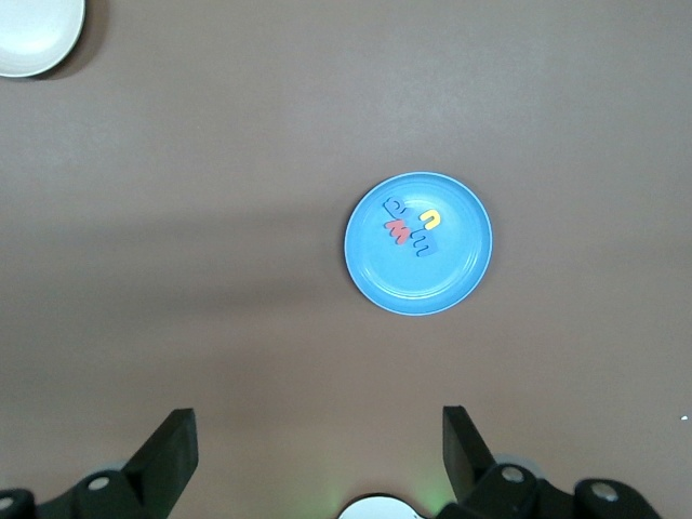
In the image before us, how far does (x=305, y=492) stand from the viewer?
0.690 meters

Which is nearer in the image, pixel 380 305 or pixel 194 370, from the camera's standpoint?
pixel 380 305

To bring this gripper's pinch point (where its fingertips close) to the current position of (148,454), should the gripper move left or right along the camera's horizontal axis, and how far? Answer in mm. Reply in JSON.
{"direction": "left", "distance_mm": 45}

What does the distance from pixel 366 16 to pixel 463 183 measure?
24.2 centimetres

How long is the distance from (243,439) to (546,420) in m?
0.480

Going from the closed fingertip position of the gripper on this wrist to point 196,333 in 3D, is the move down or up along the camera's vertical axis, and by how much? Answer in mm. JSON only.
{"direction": "down", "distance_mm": 48}

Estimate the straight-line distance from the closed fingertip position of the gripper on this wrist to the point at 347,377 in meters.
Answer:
0.487

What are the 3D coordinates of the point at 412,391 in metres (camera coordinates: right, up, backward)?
(0.099, -0.201, -0.642)

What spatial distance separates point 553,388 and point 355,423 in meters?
0.310

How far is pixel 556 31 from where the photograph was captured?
51.4 cm

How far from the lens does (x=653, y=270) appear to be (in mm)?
591

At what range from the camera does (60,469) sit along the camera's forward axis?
681mm

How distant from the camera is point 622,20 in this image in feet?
1.673

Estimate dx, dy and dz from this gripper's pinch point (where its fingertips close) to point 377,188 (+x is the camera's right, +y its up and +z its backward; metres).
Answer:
(0.049, 0.154, -0.381)

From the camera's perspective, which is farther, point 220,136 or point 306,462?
point 306,462

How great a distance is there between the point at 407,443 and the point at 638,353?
37.8cm

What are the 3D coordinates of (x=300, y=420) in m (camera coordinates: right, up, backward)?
(-0.076, -0.249, -0.655)

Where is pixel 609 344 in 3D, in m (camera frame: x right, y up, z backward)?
(0.390, -0.124, -0.620)

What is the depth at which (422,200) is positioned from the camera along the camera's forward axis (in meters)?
0.561

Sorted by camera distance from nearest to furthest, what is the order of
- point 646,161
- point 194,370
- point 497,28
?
point 497,28 → point 646,161 → point 194,370

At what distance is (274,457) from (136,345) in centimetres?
28.0

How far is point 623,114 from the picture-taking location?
53.7 centimetres

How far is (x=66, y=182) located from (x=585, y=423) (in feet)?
2.776

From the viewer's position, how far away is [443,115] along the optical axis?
54.0cm

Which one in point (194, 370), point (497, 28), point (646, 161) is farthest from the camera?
point (194, 370)

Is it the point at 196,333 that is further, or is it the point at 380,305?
the point at 196,333

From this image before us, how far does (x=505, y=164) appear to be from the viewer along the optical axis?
555 millimetres
